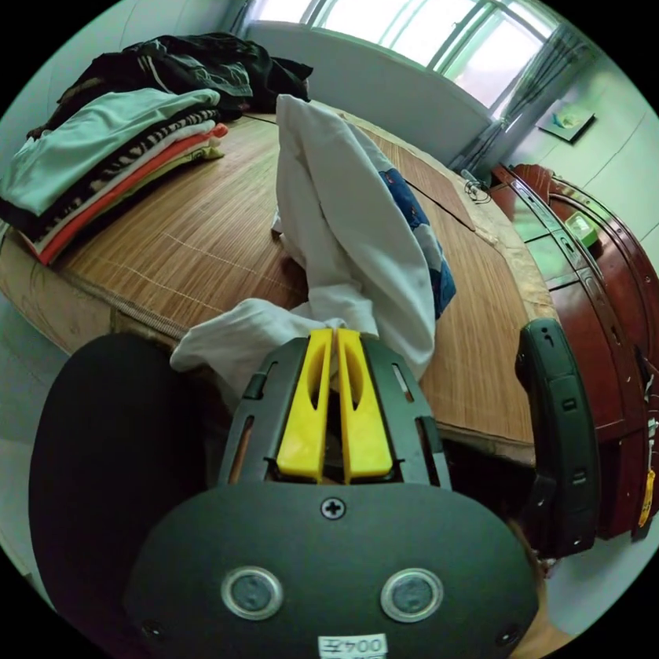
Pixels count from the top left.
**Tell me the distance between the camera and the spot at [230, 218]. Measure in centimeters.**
roughly 46.2 cm

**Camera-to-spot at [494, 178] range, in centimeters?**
roughly 209.4 cm

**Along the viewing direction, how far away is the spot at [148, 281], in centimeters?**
roughly 32.0 cm

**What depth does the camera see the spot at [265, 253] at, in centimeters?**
roughly 45.3 cm

